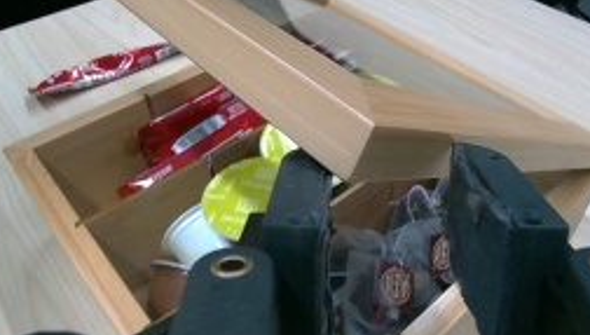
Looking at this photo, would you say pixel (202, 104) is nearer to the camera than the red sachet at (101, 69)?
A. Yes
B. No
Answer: A.
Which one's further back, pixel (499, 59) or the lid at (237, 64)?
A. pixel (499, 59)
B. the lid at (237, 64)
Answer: A.
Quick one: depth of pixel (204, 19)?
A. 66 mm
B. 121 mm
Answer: B.
